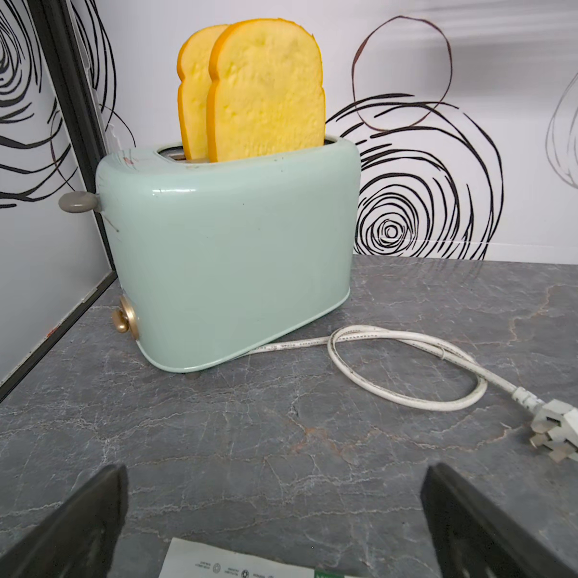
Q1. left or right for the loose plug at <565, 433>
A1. Right

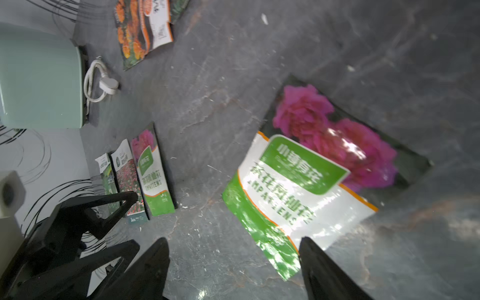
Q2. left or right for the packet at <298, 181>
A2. Right

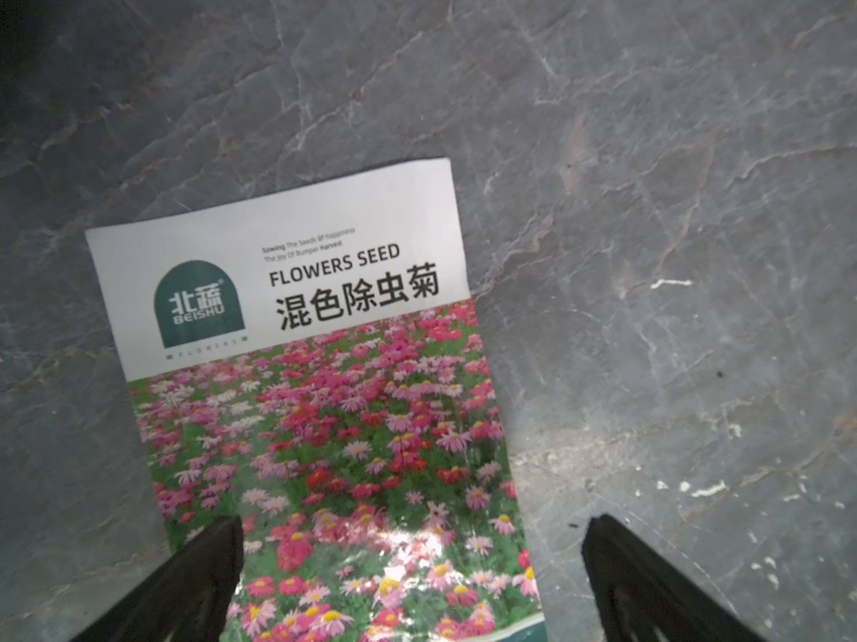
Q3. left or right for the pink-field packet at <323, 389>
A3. Left

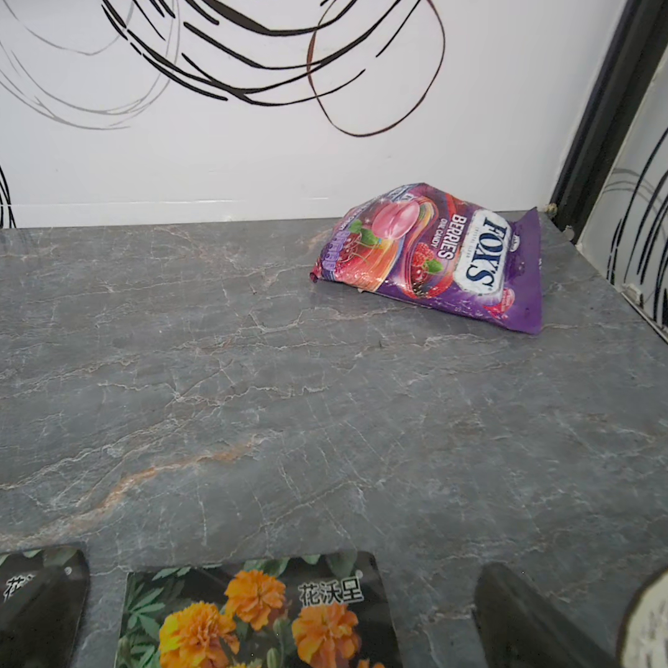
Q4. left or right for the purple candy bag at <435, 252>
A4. Right

